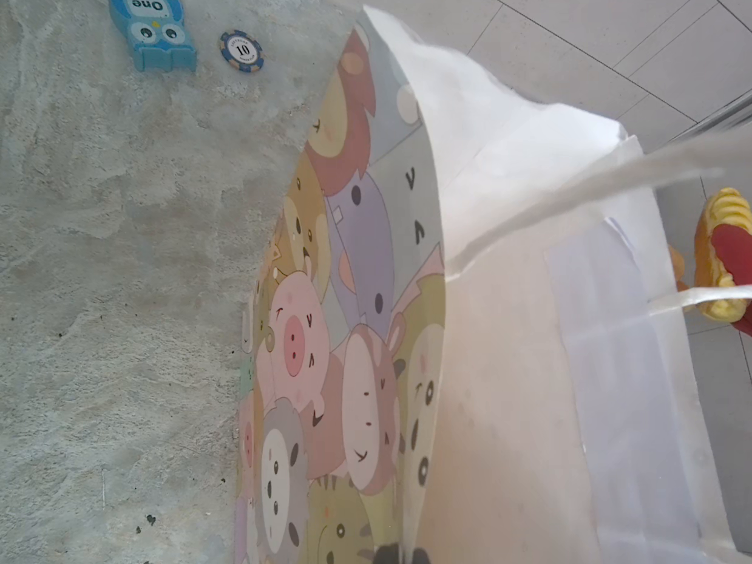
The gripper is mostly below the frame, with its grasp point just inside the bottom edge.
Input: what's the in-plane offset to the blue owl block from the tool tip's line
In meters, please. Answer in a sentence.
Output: It needs 0.202 meters left and 0.153 meters up.
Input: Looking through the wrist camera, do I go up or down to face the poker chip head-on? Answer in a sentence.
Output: That's a move up.
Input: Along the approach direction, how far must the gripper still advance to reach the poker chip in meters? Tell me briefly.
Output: About 0.394 meters along the axis.
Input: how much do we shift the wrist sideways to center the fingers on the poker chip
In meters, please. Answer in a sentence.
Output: My estimate is 0.142 meters left.
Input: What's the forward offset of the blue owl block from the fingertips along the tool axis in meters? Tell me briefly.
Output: Estimated 0.346 meters.
